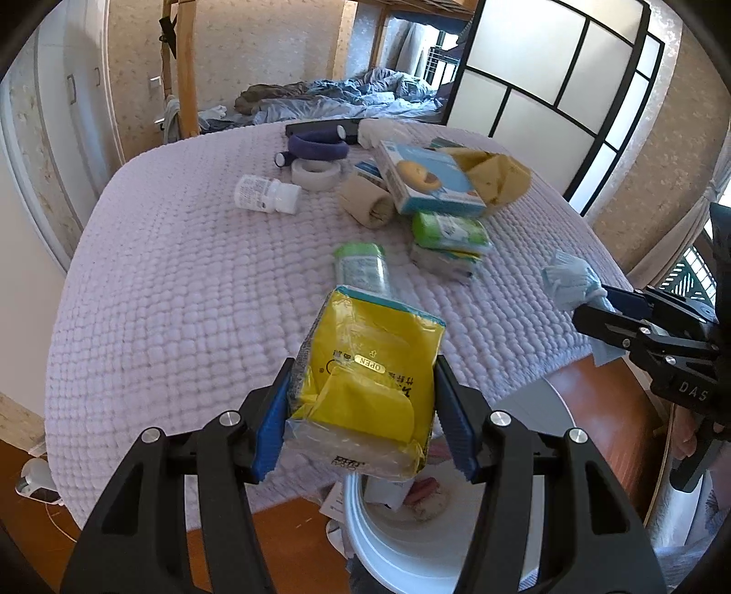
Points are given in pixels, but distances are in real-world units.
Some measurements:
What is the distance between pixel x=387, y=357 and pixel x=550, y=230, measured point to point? 0.340 metres
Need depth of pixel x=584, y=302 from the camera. 0.126 metres
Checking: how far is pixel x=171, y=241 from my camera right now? 0.196 metres
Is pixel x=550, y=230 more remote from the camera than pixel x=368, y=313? yes
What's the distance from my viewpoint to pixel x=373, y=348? 0.101 metres
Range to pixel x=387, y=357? 0.100 metres
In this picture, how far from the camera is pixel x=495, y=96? 0.929 metres
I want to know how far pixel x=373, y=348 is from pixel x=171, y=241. 0.205 metres
